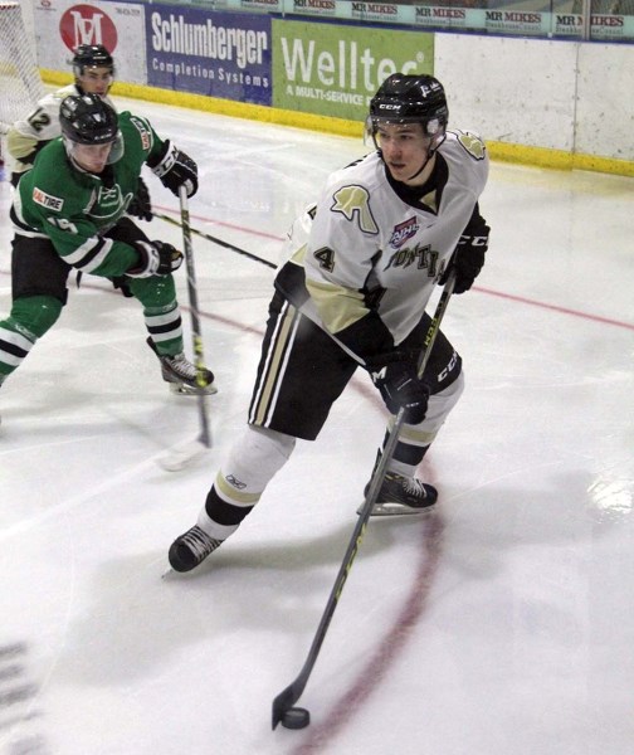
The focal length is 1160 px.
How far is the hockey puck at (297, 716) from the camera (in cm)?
214.6
